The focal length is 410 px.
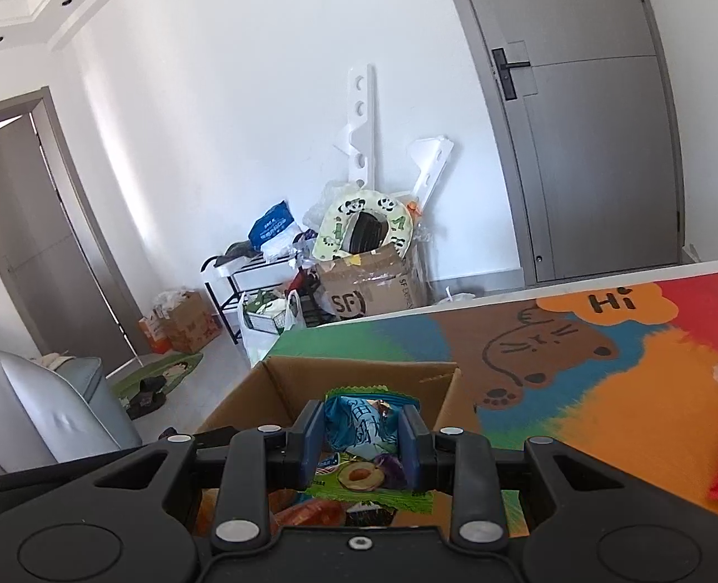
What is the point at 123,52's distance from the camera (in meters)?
1.868

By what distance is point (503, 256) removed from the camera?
1.889 metres

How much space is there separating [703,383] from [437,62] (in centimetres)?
168.1

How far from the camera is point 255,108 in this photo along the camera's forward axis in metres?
1.872

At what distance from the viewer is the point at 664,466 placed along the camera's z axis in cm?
21.1

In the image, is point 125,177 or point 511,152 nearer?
point 511,152

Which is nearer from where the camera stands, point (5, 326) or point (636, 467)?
point (636, 467)

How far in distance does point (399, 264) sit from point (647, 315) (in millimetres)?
1362

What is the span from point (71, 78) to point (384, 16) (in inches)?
82.50

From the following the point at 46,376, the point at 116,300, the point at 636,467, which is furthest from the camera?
the point at 116,300

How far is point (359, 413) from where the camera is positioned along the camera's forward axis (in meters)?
0.131

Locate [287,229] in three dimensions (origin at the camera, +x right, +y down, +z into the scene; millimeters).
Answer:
(-360, -318, 2072)

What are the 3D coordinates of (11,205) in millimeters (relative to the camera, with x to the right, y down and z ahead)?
(-2136, -566, 1858)

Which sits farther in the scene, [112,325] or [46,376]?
[112,325]

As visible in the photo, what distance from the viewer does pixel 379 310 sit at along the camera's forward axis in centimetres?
183.5

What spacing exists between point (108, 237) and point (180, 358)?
3.126ft

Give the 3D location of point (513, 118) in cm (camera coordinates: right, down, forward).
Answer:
(65.6, -74.8, 158.9)

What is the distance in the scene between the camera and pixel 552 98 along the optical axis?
149.5cm

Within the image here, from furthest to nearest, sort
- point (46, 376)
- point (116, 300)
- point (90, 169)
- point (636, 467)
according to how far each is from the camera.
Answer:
point (116, 300) → point (90, 169) → point (46, 376) → point (636, 467)

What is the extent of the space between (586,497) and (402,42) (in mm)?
1872

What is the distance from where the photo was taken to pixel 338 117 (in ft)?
5.876

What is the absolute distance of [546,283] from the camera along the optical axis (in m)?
1.887

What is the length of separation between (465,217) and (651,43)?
1247mm
